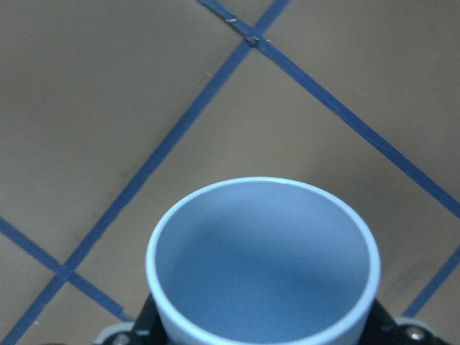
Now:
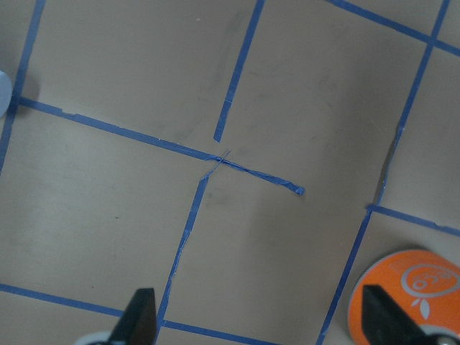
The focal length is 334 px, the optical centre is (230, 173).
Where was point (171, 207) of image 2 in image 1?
out of view
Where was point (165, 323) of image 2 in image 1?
out of view
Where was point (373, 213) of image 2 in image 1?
out of view
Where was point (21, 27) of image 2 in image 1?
[115, 182]
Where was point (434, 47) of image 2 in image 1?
out of view
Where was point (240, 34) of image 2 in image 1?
[408, 292]
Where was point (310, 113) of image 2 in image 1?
out of view
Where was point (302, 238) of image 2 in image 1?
out of view
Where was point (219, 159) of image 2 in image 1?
out of view
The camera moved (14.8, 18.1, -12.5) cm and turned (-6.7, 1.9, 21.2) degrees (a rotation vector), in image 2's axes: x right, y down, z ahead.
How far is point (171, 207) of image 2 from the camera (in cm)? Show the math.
Match in image 1: out of view, so can't triangulate
Depth by eye ≈ 43.7 cm
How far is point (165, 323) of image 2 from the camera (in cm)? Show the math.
Match in image 1: out of view, so can't triangulate
Depth by eye ≈ 46.0 cm
